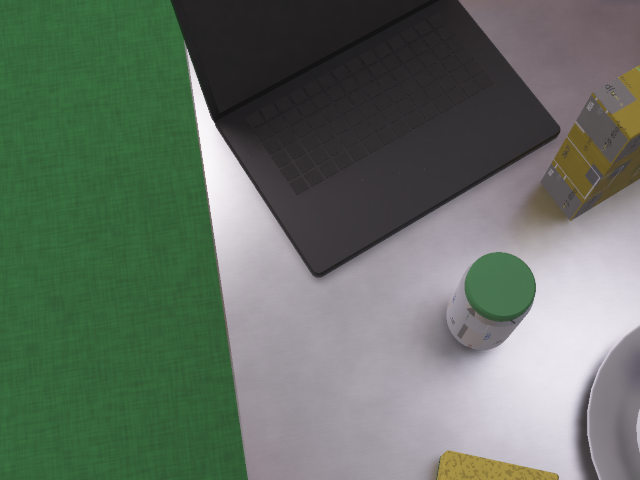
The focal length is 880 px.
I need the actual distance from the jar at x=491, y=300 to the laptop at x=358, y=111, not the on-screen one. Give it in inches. 11.7 inches
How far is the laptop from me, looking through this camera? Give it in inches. 39.1 inches
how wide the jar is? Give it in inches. 2.6 inches
